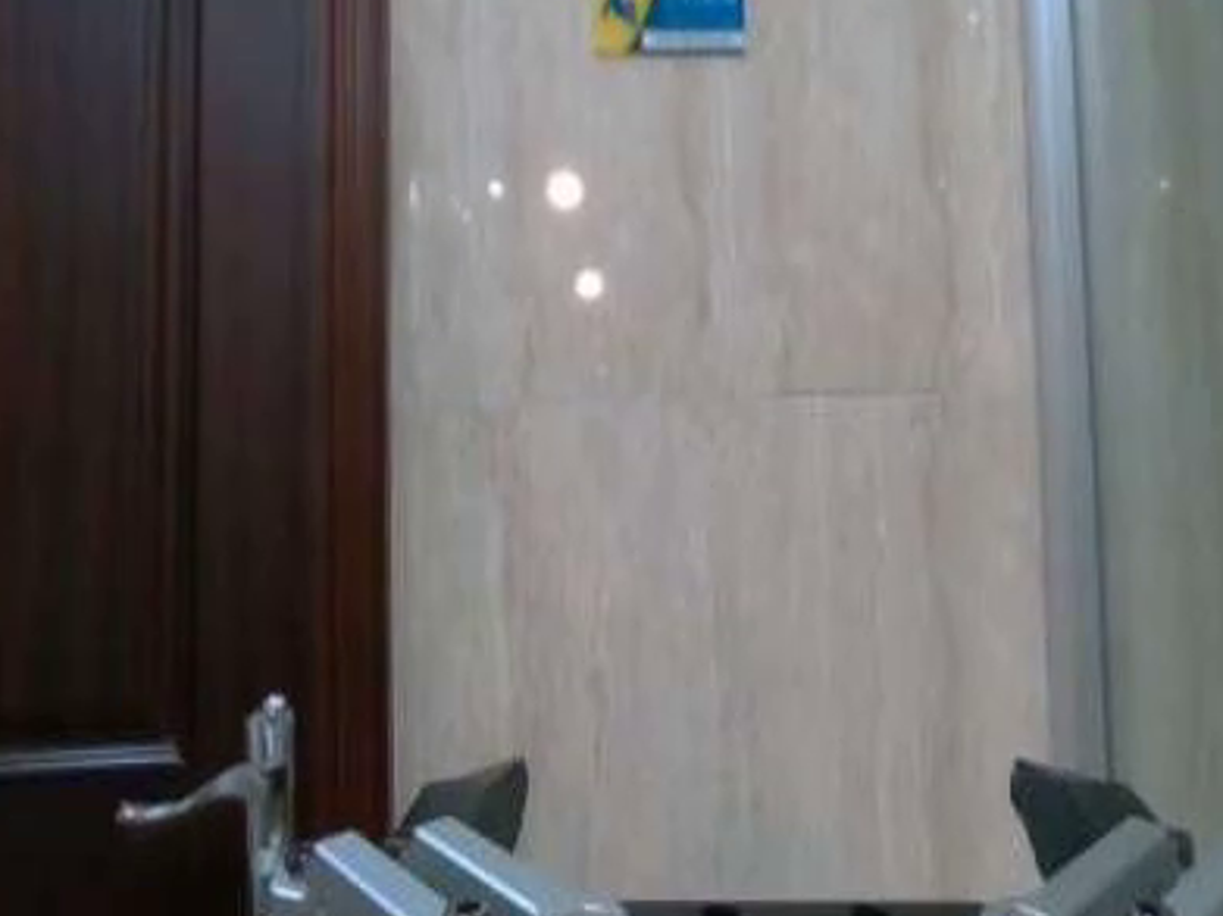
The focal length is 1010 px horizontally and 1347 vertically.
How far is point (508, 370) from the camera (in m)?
0.772
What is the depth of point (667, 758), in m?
0.757
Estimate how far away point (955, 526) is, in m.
0.793
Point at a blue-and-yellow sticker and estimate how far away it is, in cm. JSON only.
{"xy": [658, 1], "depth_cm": 80.7}
